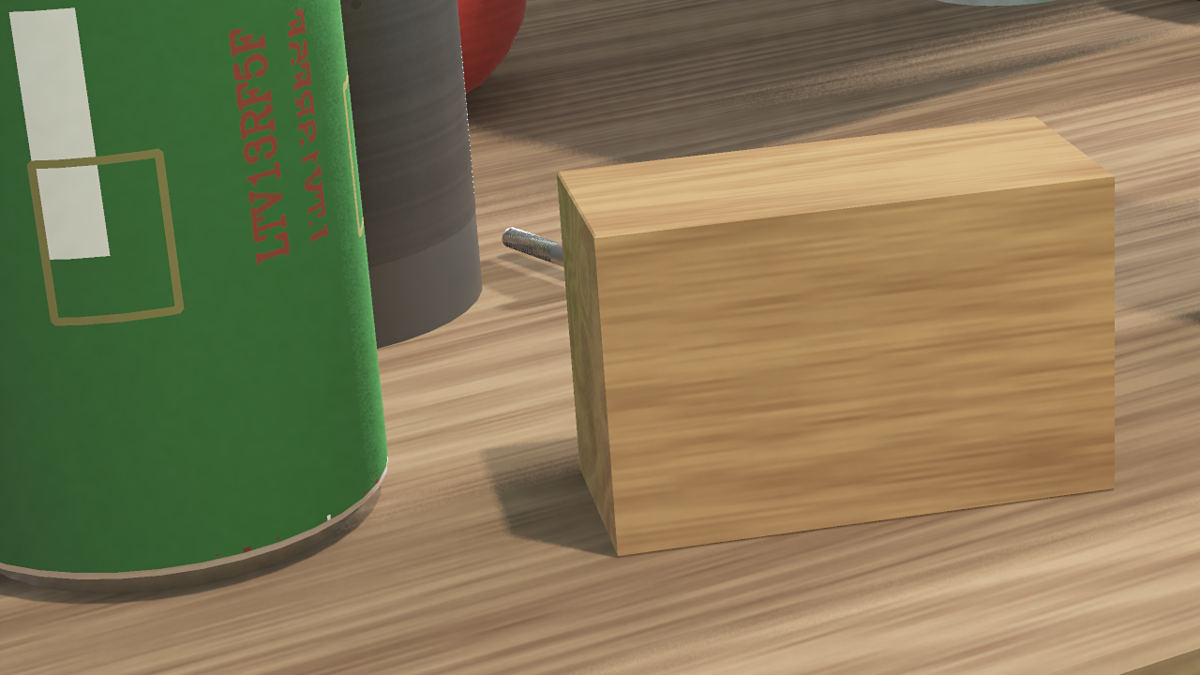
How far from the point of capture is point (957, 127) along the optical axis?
0.376 m

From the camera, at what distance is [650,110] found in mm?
578

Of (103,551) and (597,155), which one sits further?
(597,155)

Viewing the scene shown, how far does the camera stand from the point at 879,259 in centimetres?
34.6

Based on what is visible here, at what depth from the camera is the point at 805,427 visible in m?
0.353

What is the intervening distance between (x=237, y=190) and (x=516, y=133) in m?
0.233

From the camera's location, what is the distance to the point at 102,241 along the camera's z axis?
13.12 inches

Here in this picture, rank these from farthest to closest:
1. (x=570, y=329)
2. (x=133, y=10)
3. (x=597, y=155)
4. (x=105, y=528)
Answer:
1. (x=597, y=155)
2. (x=570, y=329)
3. (x=105, y=528)
4. (x=133, y=10)

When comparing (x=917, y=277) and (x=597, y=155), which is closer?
(x=917, y=277)

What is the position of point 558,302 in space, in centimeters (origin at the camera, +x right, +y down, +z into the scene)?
(-0.7, -0.6, 45.8)

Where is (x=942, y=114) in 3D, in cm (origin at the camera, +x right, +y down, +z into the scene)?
(7.5, -4.8, 55.7)

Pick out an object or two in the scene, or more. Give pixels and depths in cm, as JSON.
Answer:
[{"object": "block", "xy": [840, 332], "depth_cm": 34.9}]

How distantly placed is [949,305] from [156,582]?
0.115 metres

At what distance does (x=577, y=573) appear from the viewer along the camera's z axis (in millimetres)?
350

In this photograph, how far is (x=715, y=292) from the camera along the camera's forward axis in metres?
0.344

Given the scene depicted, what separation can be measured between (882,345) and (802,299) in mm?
14

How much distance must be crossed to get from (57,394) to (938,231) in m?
0.120

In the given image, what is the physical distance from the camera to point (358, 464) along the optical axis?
36.6 cm
